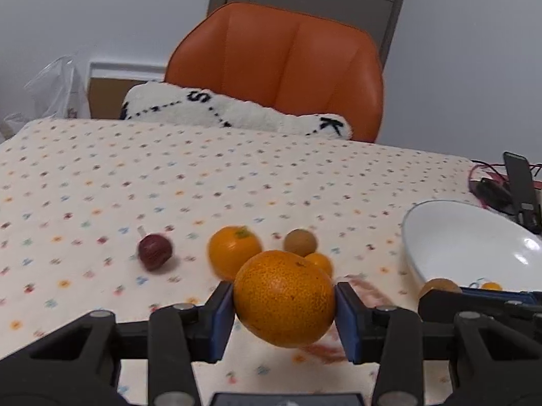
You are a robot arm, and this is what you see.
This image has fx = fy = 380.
Question: Is the big orange @ 283,296's width under 0.07 meters?
Answer: Yes.

Question: Along the viewing direction, how far away is the brown fruit @ 300,242?
Answer: Approx. 0.294 meters.

Question: Quick check: how far is the big orange @ 283,296 from the brown fruit @ 300,242?
Answer: Approx. 0.159 meters.

